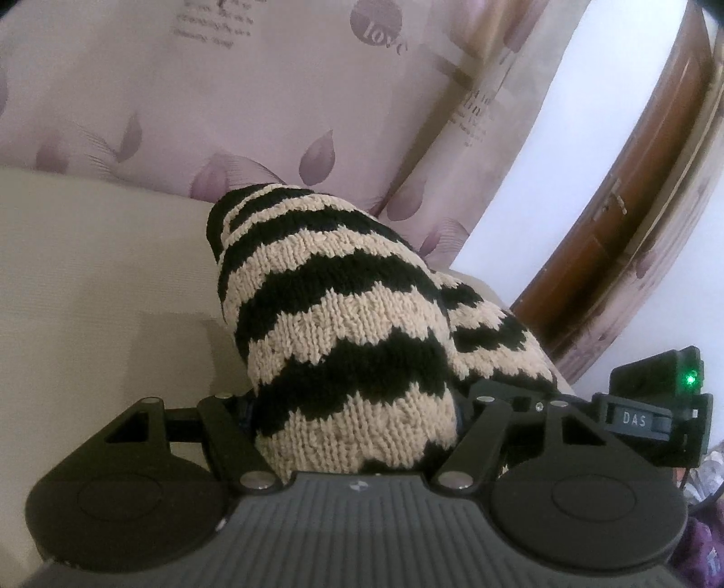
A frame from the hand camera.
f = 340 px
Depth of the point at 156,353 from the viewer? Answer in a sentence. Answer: The point at 156,353 sits about 8.3 in away.
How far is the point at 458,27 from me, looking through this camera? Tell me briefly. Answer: Roughly 14.4 in.
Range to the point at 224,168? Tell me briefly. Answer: Close to 16.2 in.
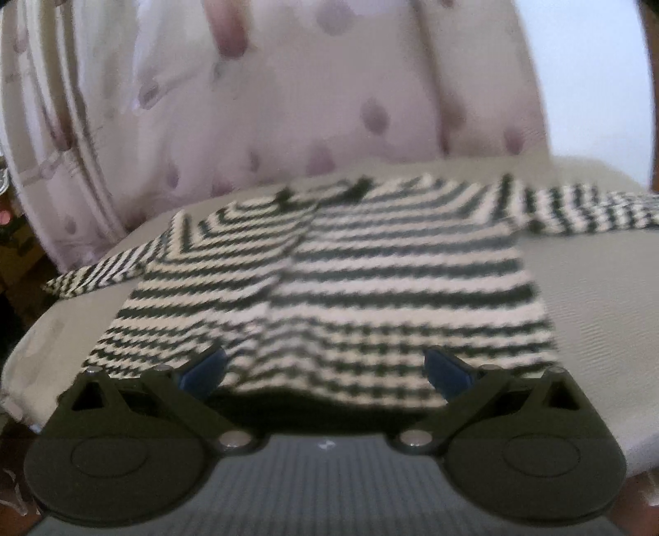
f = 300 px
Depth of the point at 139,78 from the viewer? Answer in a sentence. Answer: The point at 139,78 sits about 21.1 in away.
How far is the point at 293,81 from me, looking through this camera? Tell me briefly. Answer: Roughly 20.9 in.
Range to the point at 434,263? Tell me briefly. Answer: Close to 11.0 in.
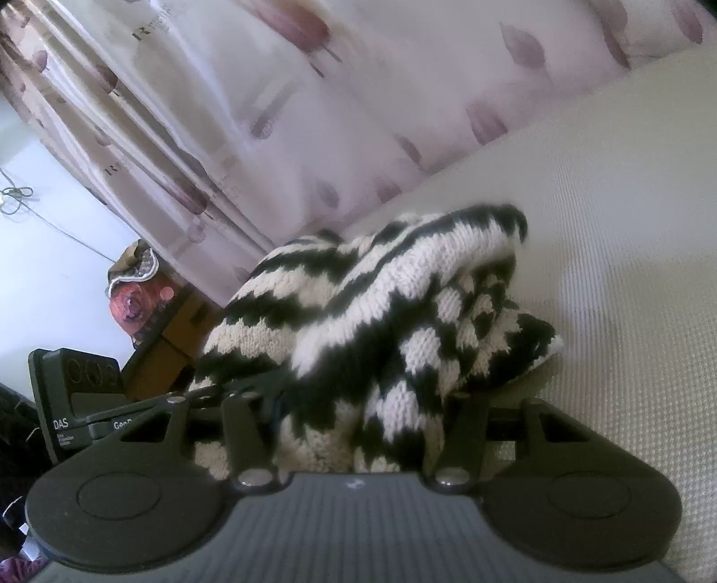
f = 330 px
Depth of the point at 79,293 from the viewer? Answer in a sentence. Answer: The point at 79,293 sits about 49.7 in away.
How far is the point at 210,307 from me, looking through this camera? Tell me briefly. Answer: Roughly 44.5 in.
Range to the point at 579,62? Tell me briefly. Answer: Close to 12.4 in.
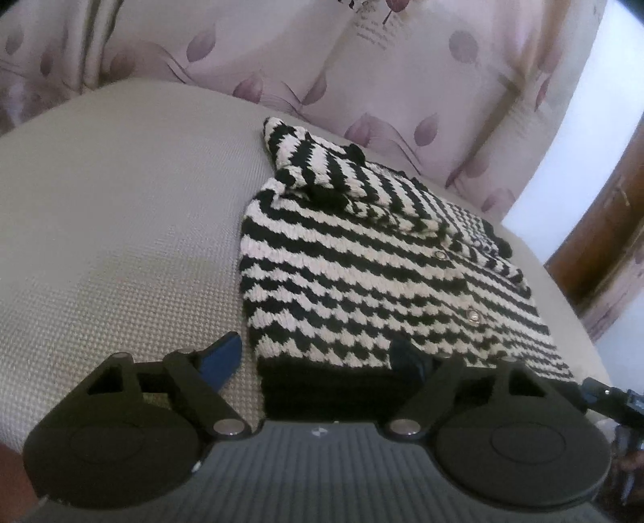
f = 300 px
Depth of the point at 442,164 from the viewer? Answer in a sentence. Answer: The point at 442,164 sits about 26.5 in away.
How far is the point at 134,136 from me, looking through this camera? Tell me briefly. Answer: Roughly 10.7 in.
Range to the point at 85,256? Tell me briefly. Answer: Close to 5.9 in.
